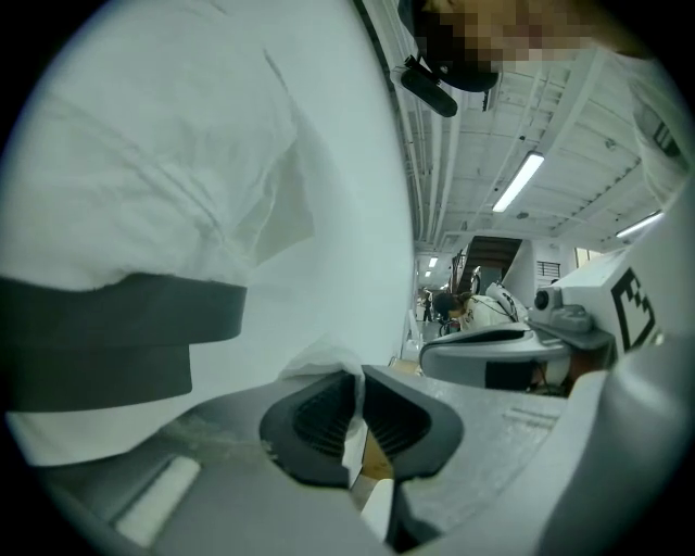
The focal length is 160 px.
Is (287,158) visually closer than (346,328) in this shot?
Yes

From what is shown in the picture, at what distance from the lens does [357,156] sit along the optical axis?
375 mm

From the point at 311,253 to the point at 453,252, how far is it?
4.772 meters

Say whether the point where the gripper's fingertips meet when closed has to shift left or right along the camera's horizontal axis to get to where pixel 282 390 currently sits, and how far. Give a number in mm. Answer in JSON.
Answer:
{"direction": "left", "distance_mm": 39}

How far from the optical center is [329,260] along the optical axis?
0.950 ft

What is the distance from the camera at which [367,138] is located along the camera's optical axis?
17.24 inches

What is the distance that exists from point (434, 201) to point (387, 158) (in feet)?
6.084

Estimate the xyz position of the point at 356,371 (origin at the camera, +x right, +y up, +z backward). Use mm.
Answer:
(4, -57, -94)

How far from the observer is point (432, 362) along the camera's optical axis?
109mm

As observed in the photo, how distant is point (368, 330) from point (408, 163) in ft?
6.017

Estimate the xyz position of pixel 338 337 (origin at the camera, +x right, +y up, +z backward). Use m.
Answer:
(-0.025, -0.125, -0.348)

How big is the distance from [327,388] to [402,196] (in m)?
1.548

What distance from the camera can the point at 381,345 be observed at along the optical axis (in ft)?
2.818

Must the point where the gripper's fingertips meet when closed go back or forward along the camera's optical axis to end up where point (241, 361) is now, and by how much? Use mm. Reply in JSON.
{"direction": "forward", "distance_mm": 32}

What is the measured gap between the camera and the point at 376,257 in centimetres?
59.5

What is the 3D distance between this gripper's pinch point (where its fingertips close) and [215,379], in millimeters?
138

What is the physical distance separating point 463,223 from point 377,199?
11.004 feet

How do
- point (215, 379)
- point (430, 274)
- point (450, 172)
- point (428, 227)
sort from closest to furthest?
point (215, 379) → point (450, 172) → point (428, 227) → point (430, 274)

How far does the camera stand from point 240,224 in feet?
0.283

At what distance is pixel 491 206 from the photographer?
2.229 meters

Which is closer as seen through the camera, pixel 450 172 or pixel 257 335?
pixel 257 335

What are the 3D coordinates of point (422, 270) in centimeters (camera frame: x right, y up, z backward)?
(232.3, 29.2, -494.9)

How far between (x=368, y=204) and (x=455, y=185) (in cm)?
251.8

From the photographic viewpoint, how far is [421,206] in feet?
7.720

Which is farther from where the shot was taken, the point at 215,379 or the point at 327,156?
the point at 327,156

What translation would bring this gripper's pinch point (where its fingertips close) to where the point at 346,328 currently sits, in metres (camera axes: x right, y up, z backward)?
(-0.015, -0.063, -0.276)

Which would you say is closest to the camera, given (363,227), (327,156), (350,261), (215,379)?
(215,379)
